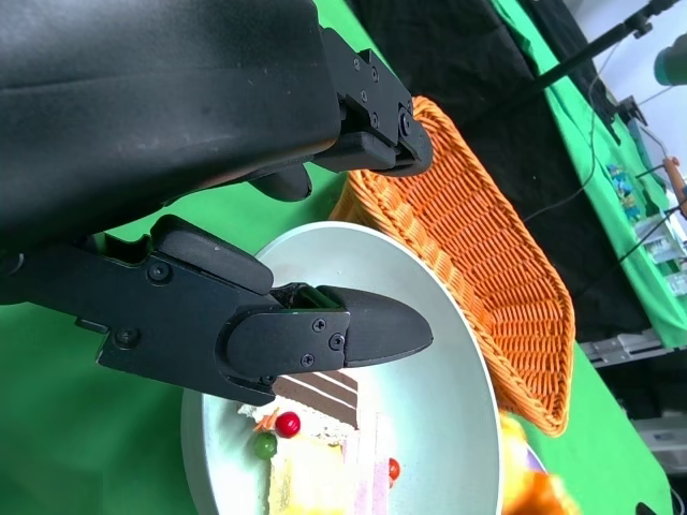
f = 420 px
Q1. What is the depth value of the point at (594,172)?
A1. 843 mm

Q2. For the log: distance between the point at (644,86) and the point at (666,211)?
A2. 770 mm

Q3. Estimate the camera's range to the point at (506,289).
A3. 472 mm

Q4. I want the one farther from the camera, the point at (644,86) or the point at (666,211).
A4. the point at (644,86)

